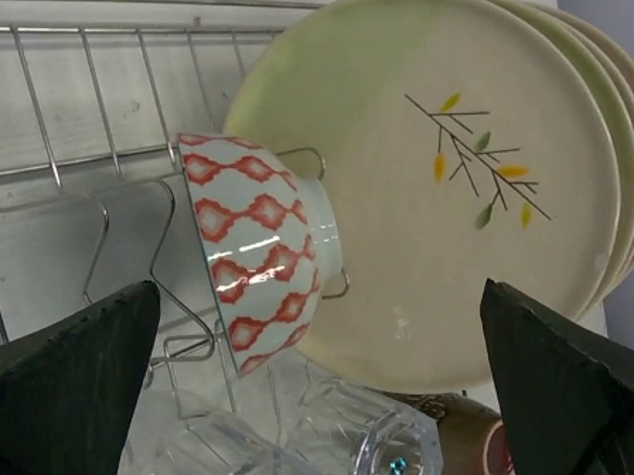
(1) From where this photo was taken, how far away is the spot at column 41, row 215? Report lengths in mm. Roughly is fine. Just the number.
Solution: 276
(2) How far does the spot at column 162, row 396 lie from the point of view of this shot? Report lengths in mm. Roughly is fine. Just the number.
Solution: 301
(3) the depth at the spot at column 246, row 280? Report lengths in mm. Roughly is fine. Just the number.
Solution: 211
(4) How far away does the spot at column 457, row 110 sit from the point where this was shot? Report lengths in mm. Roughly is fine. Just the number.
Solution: 266
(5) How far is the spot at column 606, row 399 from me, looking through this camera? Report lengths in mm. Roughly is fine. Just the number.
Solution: 82
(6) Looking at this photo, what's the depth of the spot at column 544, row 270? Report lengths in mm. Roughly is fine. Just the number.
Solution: 268
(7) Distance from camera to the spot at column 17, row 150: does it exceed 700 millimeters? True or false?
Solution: false
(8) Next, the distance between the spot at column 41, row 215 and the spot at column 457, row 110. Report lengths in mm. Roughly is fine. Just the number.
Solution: 211
